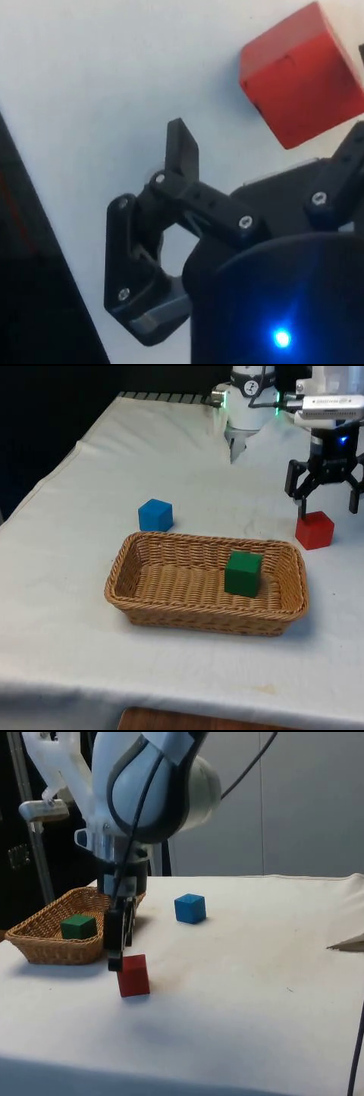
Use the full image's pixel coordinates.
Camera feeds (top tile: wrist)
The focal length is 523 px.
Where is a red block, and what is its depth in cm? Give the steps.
Location: (303, 75)
Opposite edges: (254, 104), (345, 53)
Span in pixels = sqrt((345 - 254)^2 + (104 - 53)^2) = 104 px
Real span: about 5.0 cm
Distance from the camera = focal length * real span / span in pixels = 523 * 5.0 / 104 = 25.1 cm
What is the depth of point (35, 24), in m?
0.311
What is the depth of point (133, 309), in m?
0.160
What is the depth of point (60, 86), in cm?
33.2
